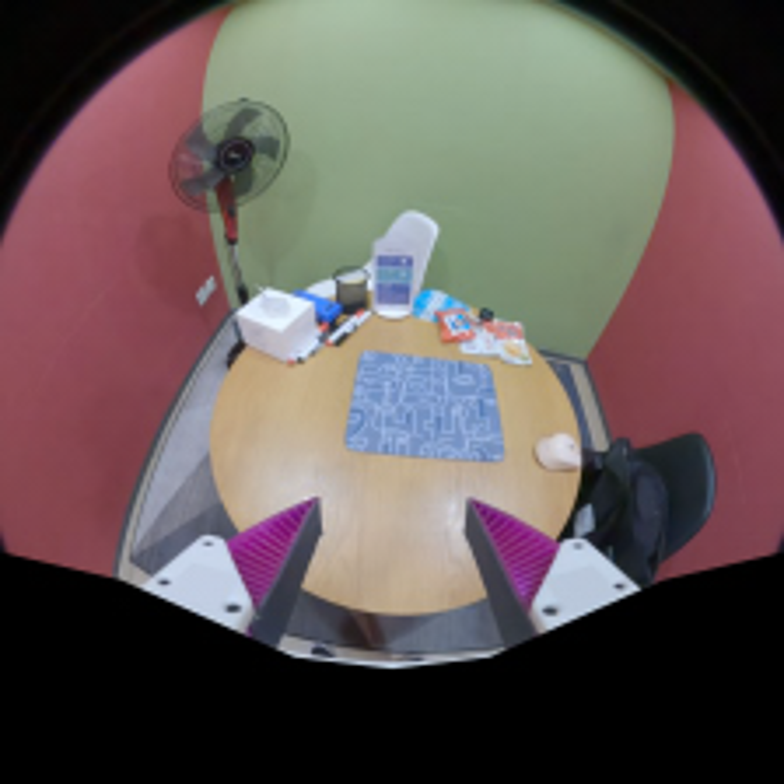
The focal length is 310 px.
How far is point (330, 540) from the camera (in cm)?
42.6
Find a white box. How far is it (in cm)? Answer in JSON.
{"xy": [285, 330], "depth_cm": 59.1}
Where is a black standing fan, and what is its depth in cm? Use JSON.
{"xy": [232, 155], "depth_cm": 63.7}
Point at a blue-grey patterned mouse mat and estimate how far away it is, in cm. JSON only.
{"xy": [428, 407], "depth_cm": 60.3}
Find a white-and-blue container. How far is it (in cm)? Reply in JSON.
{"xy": [407, 260], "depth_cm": 67.0}
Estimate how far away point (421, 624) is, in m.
0.89
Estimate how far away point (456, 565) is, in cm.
41.5
